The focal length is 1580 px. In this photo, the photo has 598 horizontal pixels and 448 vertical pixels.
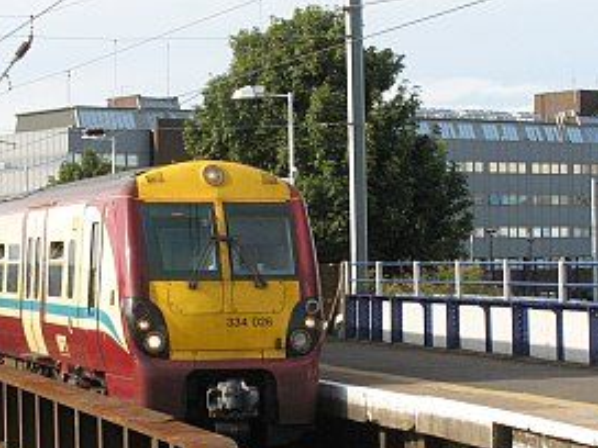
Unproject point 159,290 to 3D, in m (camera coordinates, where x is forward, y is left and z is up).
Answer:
(14.67, 1.30, -0.62)

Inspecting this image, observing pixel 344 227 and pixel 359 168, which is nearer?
pixel 359 168

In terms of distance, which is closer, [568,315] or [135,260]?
[135,260]

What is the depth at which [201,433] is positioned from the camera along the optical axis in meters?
11.1

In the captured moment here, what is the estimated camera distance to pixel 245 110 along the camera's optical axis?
151ft

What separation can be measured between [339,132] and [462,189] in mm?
4696

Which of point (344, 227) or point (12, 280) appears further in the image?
point (344, 227)

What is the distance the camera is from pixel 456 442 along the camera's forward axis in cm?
1343

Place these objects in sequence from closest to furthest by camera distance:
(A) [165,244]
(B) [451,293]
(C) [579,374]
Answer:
(A) [165,244], (C) [579,374], (B) [451,293]

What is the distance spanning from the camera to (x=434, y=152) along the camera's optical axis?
45197 mm

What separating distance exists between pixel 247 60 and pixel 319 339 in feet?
106

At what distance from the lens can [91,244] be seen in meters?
15.8

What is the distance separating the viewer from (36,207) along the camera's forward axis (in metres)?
18.5

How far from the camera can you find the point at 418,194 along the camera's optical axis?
44781mm

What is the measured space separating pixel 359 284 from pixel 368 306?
0.95 metres

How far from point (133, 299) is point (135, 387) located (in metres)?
0.81

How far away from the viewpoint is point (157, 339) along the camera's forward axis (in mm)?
14537

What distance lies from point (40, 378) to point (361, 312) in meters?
11.6

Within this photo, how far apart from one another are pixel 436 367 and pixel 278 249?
5.18 meters

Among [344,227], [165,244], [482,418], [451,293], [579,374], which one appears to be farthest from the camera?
[344,227]

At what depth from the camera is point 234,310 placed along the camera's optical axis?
1481cm

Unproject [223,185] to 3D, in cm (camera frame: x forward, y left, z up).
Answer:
(1545, 74, 38)

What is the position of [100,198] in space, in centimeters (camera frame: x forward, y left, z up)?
(1578, 199, 25)
